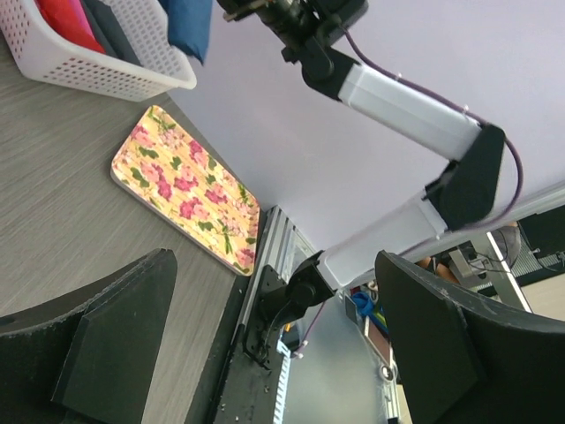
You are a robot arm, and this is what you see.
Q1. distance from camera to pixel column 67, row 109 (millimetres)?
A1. 469 millimetres

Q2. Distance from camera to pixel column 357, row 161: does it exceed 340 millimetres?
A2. yes

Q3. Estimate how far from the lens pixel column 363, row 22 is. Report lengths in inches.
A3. 24.7 inches

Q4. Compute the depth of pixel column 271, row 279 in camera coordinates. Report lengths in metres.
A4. 0.675 metres

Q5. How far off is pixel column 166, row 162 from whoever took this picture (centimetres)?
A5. 58.5 centimetres

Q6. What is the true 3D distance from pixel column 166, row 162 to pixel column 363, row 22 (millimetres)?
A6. 434 millimetres

